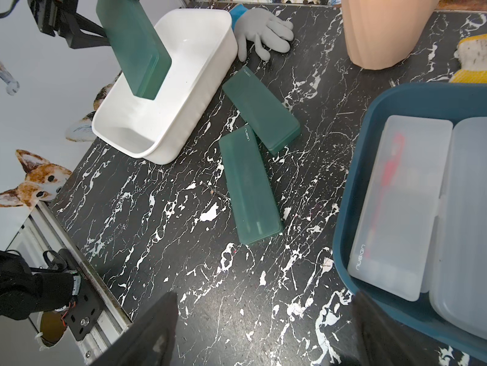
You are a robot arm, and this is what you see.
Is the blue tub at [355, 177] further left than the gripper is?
Nope
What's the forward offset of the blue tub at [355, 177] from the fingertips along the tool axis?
Close to 0.161m.
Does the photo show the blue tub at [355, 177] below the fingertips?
Nope.
